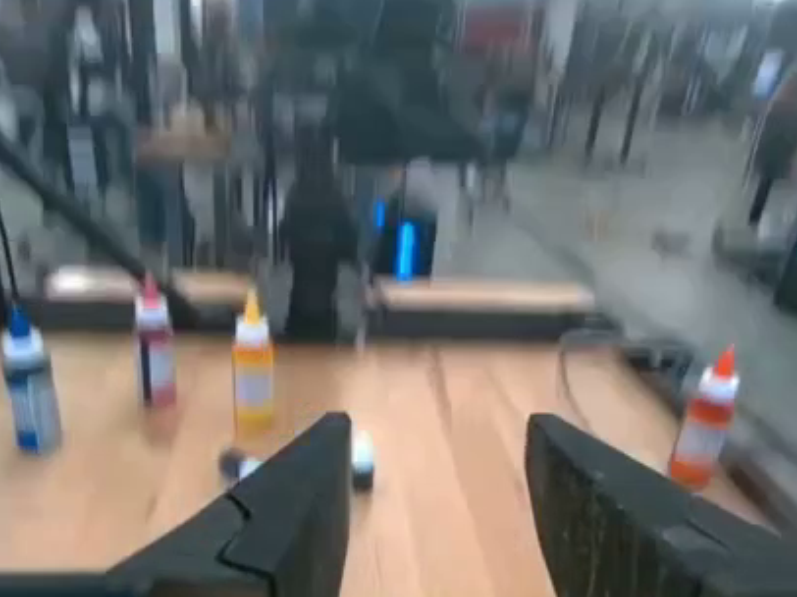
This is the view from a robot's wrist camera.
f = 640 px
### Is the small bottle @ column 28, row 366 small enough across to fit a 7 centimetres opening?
Yes.

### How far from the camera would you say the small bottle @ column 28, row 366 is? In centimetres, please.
48.5 centimetres.

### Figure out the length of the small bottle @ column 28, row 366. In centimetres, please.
It measures roughly 11.7 centimetres.

